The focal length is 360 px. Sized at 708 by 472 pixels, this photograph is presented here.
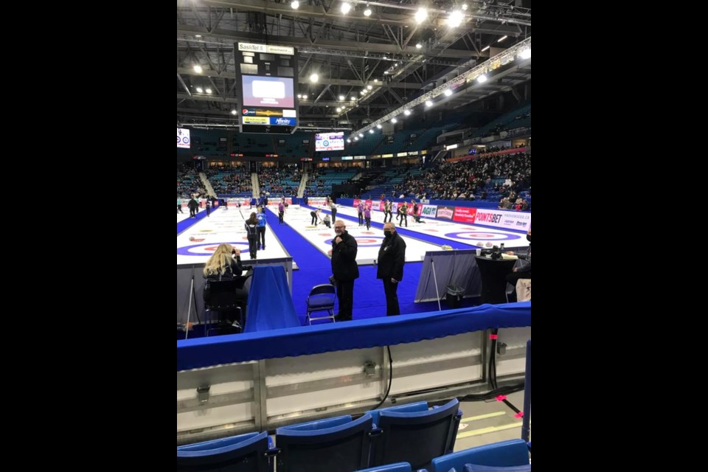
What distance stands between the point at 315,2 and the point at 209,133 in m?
43.5

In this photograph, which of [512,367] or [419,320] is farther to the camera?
[512,367]

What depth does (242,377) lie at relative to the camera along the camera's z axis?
132 inches

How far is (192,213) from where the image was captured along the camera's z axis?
22.5 meters

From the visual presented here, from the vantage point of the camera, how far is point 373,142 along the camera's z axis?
5397 cm

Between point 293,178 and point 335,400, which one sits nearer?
point 335,400

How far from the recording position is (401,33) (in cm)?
1562

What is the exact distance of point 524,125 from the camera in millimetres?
30328

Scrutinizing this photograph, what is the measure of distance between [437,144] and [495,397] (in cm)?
4144

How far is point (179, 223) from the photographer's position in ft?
64.3

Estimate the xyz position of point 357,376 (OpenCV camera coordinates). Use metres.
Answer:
(0.03, 1.45, 3.69)

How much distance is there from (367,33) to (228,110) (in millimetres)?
23390

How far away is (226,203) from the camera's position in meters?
36.8

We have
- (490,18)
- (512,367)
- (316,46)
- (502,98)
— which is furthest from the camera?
(502,98)

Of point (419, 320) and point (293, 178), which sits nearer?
point (419, 320)

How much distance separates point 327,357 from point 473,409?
5.39ft

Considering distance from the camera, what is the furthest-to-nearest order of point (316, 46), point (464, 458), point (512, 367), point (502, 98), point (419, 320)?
point (502, 98)
point (316, 46)
point (512, 367)
point (419, 320)
point (464, 458)

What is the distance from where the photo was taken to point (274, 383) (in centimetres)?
340

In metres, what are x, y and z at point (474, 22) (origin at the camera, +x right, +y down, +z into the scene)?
(4.88, -8.64, 14.49)

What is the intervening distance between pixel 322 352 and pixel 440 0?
48.7 ft

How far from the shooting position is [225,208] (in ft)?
116

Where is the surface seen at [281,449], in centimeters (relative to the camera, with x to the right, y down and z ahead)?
(-44, 128, 215)

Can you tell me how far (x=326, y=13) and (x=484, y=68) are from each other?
322 inches
